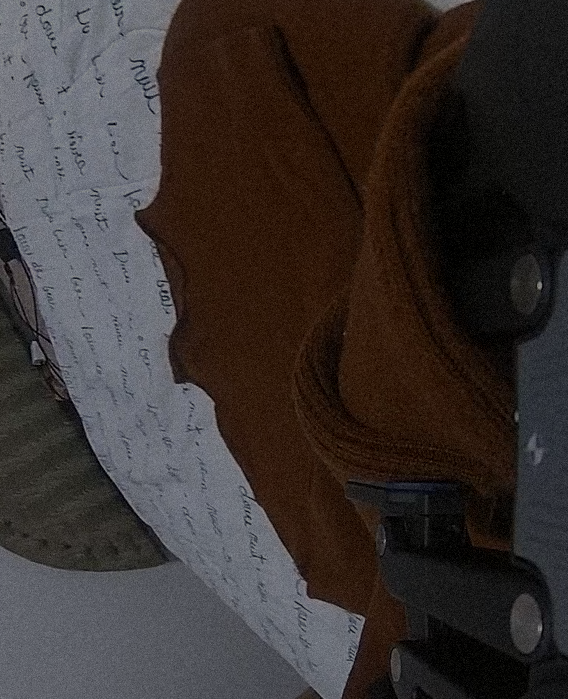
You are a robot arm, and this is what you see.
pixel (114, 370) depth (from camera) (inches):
25.2
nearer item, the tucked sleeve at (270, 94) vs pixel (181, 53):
tucked sleeve at (270, 94)
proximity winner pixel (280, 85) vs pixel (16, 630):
pixel (280, 85)
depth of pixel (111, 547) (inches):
44.1
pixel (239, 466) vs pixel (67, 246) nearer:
pixel (239, 466)
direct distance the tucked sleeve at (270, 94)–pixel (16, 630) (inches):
46.0
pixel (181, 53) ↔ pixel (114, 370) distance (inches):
16.2
